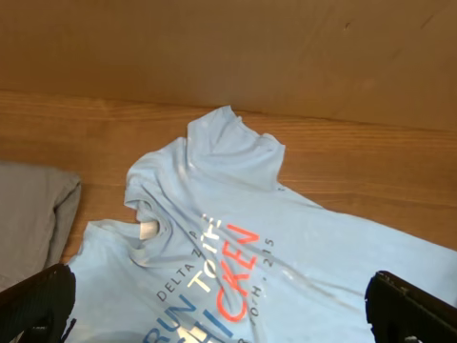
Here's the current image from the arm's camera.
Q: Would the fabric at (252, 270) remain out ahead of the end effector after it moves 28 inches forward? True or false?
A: false
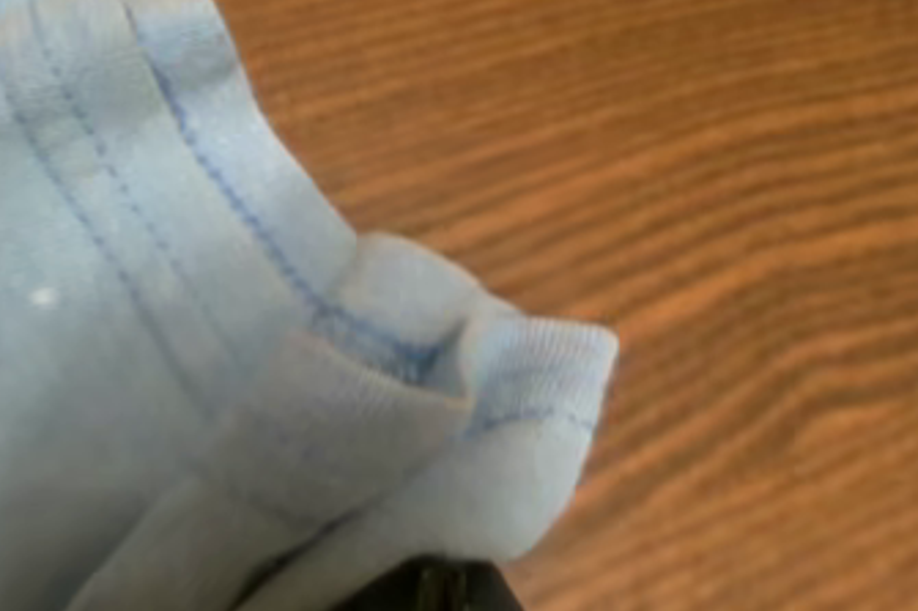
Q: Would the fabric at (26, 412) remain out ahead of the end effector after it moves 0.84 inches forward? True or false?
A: false
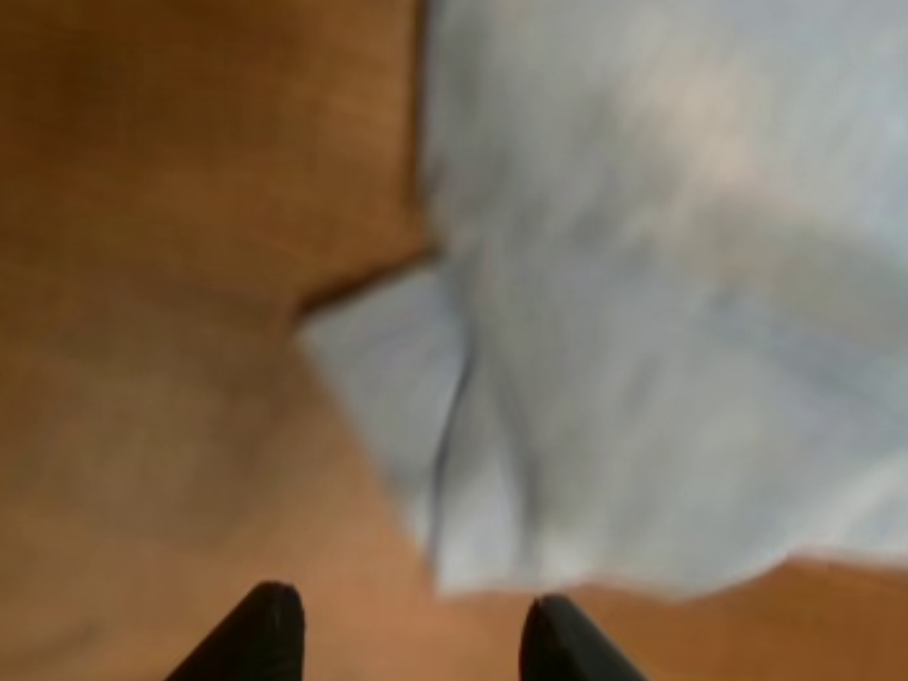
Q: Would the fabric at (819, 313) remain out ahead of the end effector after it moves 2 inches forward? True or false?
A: true
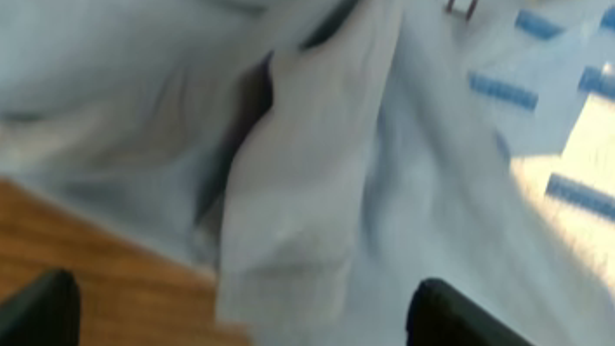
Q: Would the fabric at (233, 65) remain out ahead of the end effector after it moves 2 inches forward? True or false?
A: true
